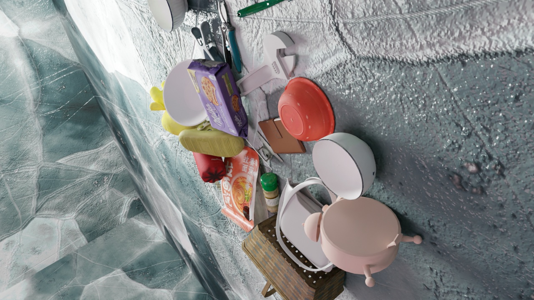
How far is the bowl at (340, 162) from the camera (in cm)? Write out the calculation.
Opposite edges: (345, 132), (345, 199)
Real size: about 11.0 cm
Size in pixels = 199 - 132 = 67 px
Focal length: about 380 px
Distance from the camera = focal length * real size / size in pixels = 380 * 11.0 / 67 = 62.4 cm
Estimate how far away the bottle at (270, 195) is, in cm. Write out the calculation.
Opposite edges: (268, 172), (272, 213)
Real size: about 10.5 cm
Size in pixels = sqrt((272 - 268)^2 + (213 - 172)^2) = 41 px
Distance from the camera = focal length * real size / size in pixels = 380 * 10.5 / 41 = 97.3 cm
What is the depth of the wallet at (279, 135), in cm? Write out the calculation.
Opposite edges: (258, 122), (305, 152)
Real size: about 12.0 cm
Size in pixels = sqrt((305 - 258)^2 + (152 - 122)^2) = 56 px
Distance from the camera = focal length * real size / size in pixels = 380 * 12.0 / 56 = 81.4 cm
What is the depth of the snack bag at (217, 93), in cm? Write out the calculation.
Opposite edges: (204, 59), (237, 136)
Real size: about 19.4 cm
Size in pixels = sqrt((237 - 204)^2 + (136 - 59)^2) = 84 px
Distance from the camera = focal length * real size / size in pixels = 380 * 19.4 / 84 = 87.8 cm
